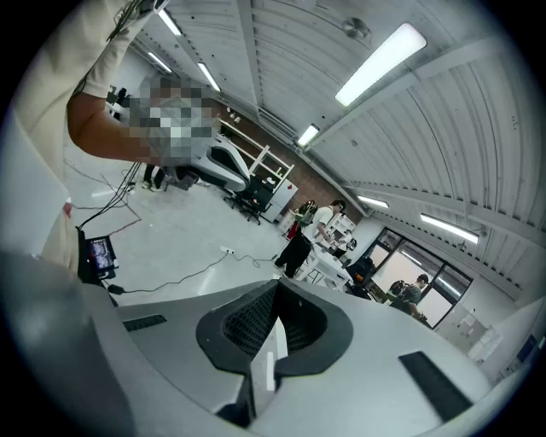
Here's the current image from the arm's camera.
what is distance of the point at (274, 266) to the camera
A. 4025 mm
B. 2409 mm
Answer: B. 2409 mm
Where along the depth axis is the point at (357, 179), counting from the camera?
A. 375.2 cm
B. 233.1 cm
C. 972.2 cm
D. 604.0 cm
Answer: A. 375.2 cm
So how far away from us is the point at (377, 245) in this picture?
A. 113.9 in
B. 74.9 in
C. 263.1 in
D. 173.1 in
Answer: D. 173.1 in
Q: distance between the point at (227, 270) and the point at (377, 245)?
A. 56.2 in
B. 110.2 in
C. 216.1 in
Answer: C. 216.1 in
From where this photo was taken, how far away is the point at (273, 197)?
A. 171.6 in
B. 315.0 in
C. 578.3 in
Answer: A. 171.6 in
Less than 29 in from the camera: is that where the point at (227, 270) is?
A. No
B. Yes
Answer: A. No
